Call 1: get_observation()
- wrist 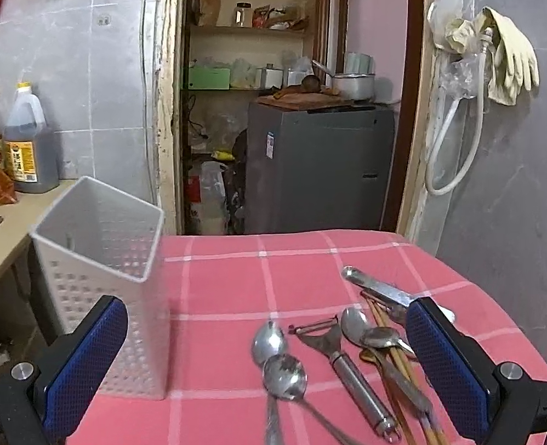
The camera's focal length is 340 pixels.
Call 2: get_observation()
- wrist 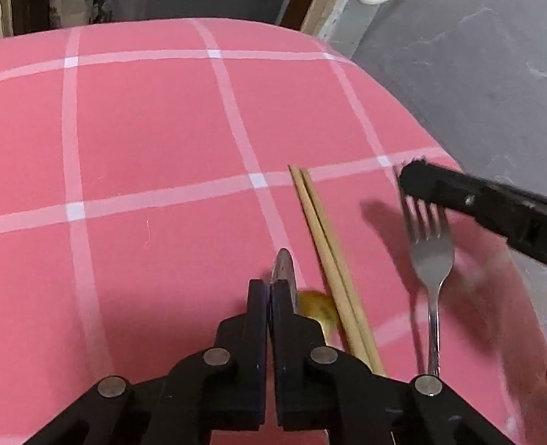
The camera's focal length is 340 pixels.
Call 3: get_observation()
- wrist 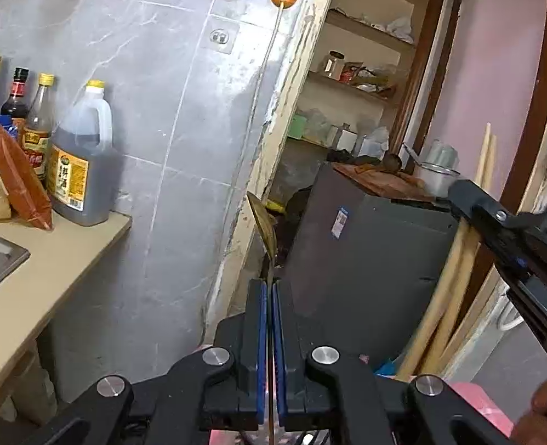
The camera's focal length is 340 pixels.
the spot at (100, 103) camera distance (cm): 50.0
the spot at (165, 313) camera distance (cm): 73.1
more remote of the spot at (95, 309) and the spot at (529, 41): spot at (529, 41)
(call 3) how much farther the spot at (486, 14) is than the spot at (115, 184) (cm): 55.3
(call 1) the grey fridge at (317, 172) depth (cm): 126.3
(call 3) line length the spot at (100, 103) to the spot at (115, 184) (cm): 17.4
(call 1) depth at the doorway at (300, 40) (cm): 196.1
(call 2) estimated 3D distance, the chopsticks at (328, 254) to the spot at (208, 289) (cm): 6.6
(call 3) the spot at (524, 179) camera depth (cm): 74.4
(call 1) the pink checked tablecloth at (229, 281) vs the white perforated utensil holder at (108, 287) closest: white perforated utensil holder
